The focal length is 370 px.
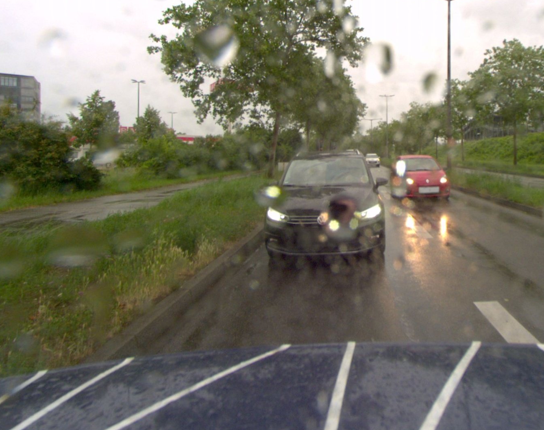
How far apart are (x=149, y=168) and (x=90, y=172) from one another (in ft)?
19.7

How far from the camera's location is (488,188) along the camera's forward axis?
1103 cm

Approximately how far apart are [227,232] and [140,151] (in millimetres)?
17422

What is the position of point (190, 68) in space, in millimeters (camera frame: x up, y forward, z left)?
(5308, 13758, 2834)

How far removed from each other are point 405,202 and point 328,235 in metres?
7.58

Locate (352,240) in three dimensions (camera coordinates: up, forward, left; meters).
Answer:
(-0.34, 4.93, -1.10)

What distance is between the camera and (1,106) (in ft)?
51.1

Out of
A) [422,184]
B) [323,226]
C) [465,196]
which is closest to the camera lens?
[323,226]

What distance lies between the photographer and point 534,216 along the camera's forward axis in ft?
25.3

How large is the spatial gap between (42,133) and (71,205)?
3.38 m

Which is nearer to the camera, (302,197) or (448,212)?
(302,197)

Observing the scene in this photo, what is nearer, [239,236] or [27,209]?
[239,236]

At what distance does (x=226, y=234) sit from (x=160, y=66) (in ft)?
30.4

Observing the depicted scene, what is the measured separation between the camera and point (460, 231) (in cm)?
717

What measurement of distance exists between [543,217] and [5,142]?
16.9 metres

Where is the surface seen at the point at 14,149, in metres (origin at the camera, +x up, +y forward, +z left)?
(2.44, 14.98, 8.69)

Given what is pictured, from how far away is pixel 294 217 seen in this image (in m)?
5.23

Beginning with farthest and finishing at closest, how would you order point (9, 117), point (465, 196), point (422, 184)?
point (9, 117) > point (465, 196) > point (422, 184)

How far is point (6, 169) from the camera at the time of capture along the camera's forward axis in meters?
15.1

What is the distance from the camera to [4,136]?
48.2 ft

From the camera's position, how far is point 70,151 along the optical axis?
1631cm

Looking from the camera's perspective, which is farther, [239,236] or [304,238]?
[239,236]

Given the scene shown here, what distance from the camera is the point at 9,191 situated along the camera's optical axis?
47.8 ft
